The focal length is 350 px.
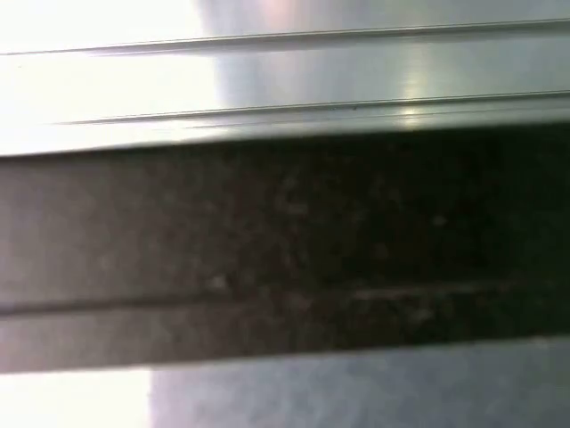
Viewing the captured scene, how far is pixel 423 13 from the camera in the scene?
0.183 meters

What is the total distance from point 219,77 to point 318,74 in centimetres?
5.3

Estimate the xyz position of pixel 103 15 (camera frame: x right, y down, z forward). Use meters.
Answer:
(-0.097, -0.111, 0.189)

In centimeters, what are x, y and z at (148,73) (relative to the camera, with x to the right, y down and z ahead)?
(-7.3, -7.9, 18.9)

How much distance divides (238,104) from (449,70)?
0.113 m

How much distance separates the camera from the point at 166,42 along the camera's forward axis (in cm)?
18.9

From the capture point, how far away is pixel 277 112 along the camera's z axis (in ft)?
0.618

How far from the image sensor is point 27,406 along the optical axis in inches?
6.70

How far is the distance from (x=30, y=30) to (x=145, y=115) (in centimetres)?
7.8

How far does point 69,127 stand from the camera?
0.189 metres

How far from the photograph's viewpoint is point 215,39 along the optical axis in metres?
0.188

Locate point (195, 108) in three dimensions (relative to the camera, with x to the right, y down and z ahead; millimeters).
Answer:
(-47, -60, 189)

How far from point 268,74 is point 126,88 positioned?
7.7cm

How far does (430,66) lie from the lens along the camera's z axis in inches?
7.29

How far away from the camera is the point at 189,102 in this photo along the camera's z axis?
7.44 inches

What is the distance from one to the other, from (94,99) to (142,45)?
0.128 ft

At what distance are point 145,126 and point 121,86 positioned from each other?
2.6cm

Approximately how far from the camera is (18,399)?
170mm
